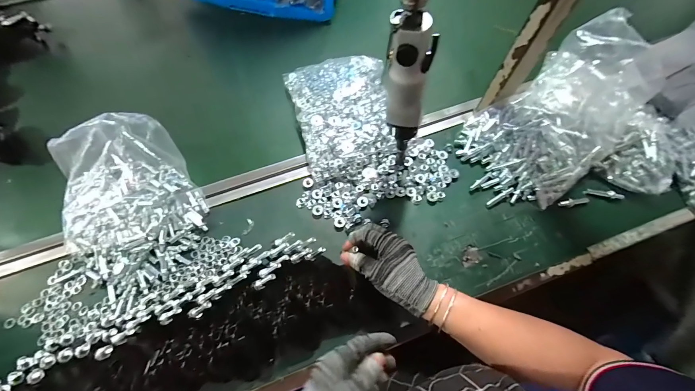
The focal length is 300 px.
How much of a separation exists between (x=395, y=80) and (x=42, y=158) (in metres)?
0.613

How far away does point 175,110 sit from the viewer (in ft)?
2.150

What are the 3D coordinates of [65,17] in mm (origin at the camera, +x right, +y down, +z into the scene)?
(-630, -398, 677)

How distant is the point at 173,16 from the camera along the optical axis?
0.713 m

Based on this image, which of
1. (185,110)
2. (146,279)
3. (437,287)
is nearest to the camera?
(437,287)

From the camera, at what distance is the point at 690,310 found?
2.460ft

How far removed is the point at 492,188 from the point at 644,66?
0.858 ft

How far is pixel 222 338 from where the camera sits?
1.207 feet

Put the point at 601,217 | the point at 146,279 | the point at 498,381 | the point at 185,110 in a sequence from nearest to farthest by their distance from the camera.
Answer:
the point at 498,381 → the point at 146,279 → the point at 601,217 → the point at 185,110

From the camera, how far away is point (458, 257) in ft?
1.494

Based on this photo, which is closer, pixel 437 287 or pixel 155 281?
pixel 437 287

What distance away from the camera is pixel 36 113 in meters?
0.581

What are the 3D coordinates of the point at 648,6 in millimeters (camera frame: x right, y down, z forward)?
(790, -496, 795)

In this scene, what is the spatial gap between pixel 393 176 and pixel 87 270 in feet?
1.560

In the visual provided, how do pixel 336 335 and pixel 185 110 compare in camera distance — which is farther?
pixel 185 110

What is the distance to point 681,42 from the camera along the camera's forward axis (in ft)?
1.643

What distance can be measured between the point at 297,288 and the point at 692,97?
2.197 ft

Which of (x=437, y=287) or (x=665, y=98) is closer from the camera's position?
(x=437, y=287)

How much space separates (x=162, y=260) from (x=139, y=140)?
184 millimetres

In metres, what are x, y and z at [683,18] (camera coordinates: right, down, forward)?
(0.838, -0.443, 0.756)

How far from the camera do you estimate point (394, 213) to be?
0.481 metres

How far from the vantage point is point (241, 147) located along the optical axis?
0.600 meters

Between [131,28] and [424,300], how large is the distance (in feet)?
2.798
